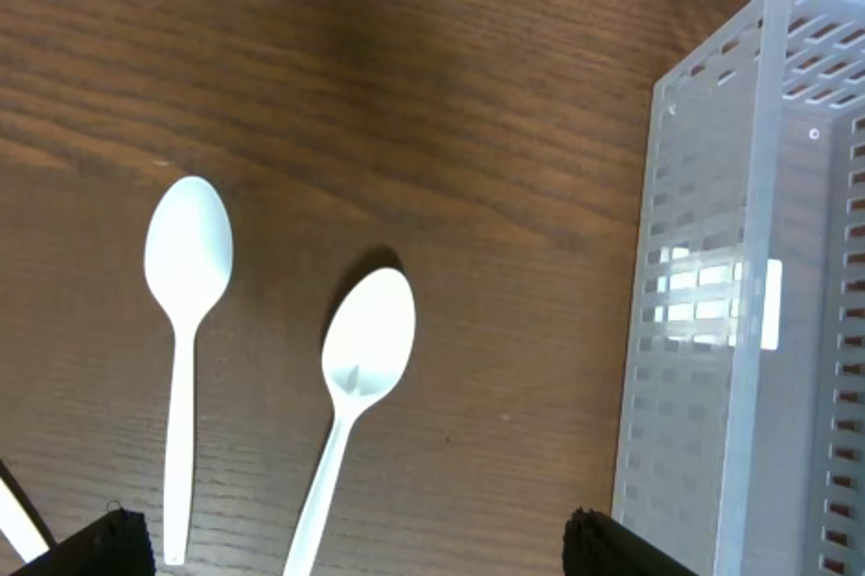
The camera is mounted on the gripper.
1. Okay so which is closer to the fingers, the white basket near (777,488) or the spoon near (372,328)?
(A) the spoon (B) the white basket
A
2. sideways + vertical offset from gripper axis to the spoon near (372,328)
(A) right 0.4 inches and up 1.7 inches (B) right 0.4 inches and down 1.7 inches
B
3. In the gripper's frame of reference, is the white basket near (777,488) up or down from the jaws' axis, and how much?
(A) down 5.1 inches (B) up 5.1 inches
A
